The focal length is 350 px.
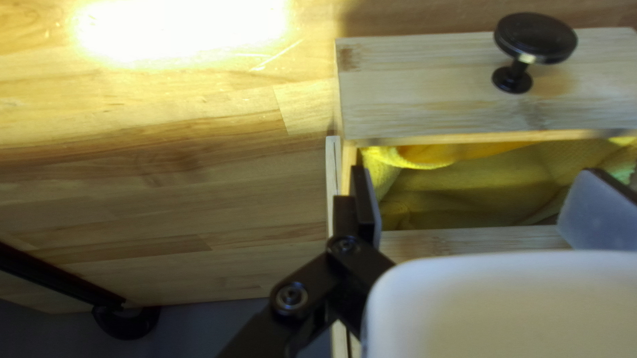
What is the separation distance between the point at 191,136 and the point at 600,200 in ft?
0.77

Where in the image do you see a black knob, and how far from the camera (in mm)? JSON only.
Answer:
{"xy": [534, 34], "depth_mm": 138}

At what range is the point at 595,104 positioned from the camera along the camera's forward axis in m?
0.15

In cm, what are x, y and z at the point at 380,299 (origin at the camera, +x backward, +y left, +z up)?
(-7.1, -1.3, -2.4)

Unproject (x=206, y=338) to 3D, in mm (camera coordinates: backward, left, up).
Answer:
(-581, 185, -258)

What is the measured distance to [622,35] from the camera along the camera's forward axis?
17.4 cm

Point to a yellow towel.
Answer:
[472,191]

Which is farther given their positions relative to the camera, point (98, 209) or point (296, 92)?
point (98, 209)

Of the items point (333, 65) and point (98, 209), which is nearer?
point (333, 65)

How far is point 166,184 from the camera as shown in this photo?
302 millimetres

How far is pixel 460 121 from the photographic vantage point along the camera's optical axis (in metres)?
0.14

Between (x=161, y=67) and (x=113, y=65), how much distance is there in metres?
0.03

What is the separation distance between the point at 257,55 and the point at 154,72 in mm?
63

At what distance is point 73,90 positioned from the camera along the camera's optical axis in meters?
0.22

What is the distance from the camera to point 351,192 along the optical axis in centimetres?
12.8

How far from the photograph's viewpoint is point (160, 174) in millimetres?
290

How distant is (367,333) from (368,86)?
0.380 feet

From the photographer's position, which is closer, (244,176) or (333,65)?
(333,65)

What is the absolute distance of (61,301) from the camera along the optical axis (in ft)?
1.85
